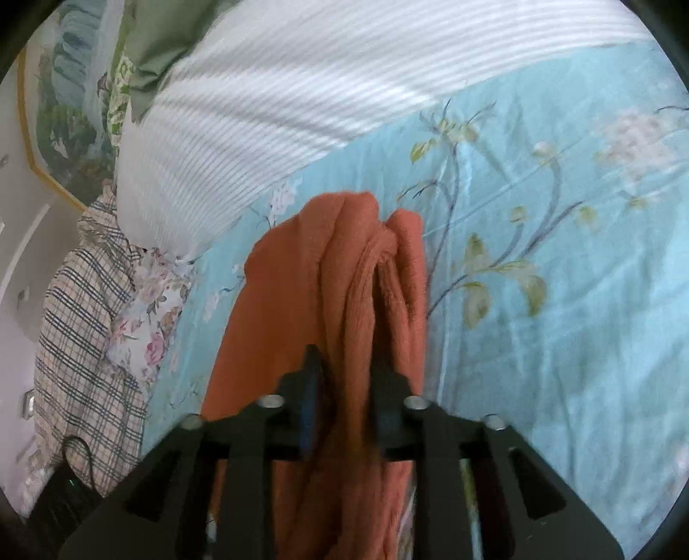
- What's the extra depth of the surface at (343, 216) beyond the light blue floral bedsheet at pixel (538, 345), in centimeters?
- 3.7 centimetres.
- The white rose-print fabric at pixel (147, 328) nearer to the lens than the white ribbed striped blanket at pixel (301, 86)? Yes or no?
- No.
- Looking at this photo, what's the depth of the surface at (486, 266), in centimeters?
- 12.2 centimetres.
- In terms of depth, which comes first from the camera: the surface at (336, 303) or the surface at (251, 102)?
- The surface at (336, 303).
